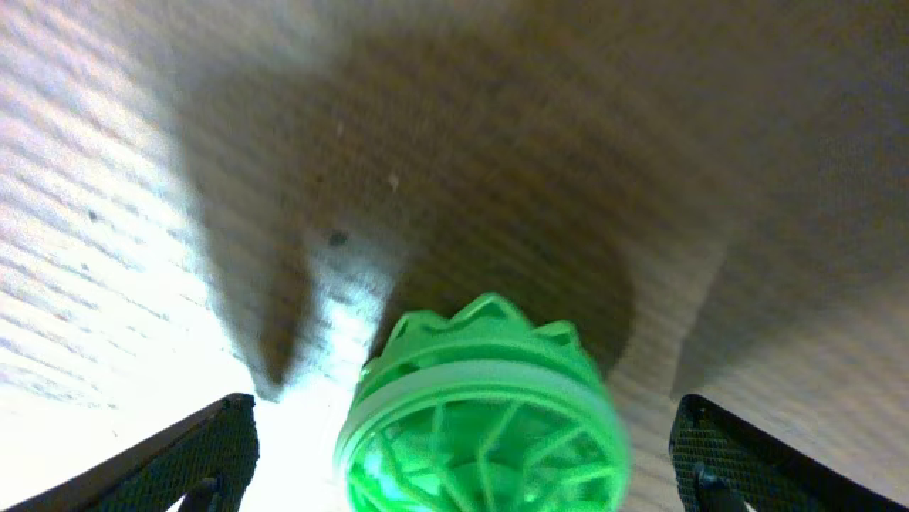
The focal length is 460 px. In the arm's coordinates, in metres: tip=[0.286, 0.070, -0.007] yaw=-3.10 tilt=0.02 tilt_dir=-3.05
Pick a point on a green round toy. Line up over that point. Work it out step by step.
Green round toy: pixel (480, 431)
Going straight down, the gripper lands at: (453, 392)
Gap right in the picture ~ 0.004 m
Gap up in the picture ~ 0.017 m, after correcting for the viewing angle (in raw pixels, the point is below the landing spot)
Picture right, in the arm's axes = (cos(yaw), sin(yaw)) = (cos(-3.10), sin(-3.10)) = (-0.999, -0.042)
Picture up, in the arm's axes = (-sin(yaw), cos(yaw)) = (0.042, -0.999)
Move = gap right * picture right + gap up * picture up = 0.004 * (-0.999, -0.042) + 0.017 * (0.042, -0.999) = (-0.003, -0.017) m
New position = tip + move = (0.286, 0.070) + (-0.003, -0.017) = (0.283, 0.053) m
Distance to move = sqrt((-0.003)**2 + (-0.017)**2) = 0.017 m
Lined up before moving (within 0.02 m)? 0.017 < 0.02, so yes
